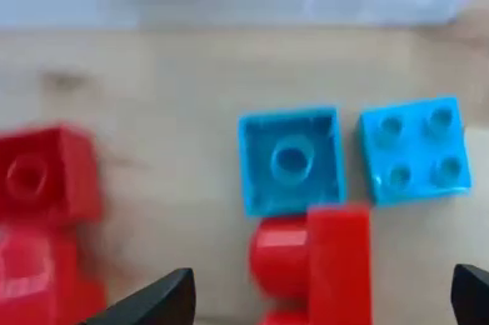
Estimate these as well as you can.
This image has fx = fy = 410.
What is the projected distance from the fingertips to the red studded plastic block seen at (36, 164) along the approach direction (centimeters)? Answer: 3.8 cm
How far must I translate sideways so my jaws align with the blue block seen at (289, 140) (centimeters)? Answer: left by 1.2 cm
Estimate how far from the lens the blue block seen at (289, 140) is. (Unit: centimeters) Answer: 13.3 cm
What lateral offset separates the red two-stud block seen at (309, 251) from the gripper's fingertips (centimeters)? Answer: left by 0.6 cm
